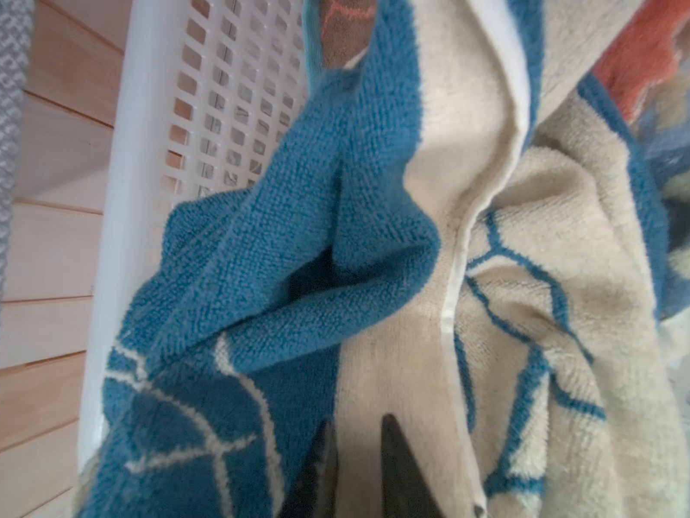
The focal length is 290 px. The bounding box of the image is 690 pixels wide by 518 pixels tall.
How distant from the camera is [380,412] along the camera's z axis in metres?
0.097

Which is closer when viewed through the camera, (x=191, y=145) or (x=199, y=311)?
(x=199, y=311)

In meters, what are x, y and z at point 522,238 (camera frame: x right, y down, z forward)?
(0.066, -0.007, 0.105)

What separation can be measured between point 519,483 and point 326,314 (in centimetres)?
8.4

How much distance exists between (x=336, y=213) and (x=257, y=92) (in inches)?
4.49

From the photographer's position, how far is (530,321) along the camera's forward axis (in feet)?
0.356

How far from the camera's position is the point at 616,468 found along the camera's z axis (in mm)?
89

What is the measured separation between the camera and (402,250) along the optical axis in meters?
0.094

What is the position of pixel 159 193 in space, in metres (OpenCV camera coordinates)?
(-0.084, -0.027, 0.136)

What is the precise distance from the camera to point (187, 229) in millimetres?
110

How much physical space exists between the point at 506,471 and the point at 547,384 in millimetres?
31

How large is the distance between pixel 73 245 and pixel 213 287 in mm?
232

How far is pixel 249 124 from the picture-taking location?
165 millimetres

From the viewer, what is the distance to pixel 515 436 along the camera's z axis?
3.83 inches

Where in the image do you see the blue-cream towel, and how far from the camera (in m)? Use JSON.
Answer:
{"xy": [310, 225], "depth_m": 0.090}

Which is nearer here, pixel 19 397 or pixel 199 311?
pixel 199 311

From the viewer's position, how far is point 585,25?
7.0 cm

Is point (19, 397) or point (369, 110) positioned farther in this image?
point (19, 397)
